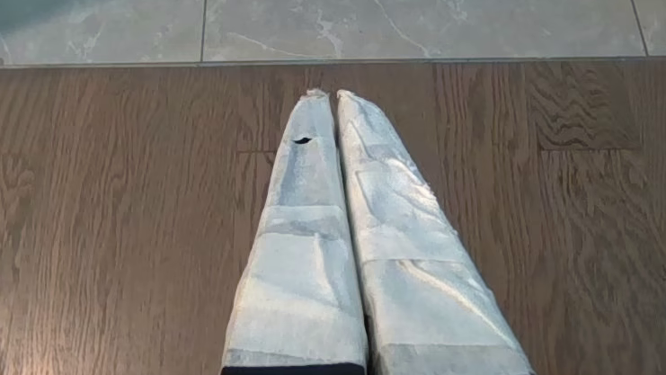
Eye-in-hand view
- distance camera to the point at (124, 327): 68 centimetres
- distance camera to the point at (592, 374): 71 centimetres
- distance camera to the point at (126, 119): 77 centimetres
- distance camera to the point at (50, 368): 66 centimetres
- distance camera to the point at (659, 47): 85 centimetres
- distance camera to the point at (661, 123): 81 centimetres
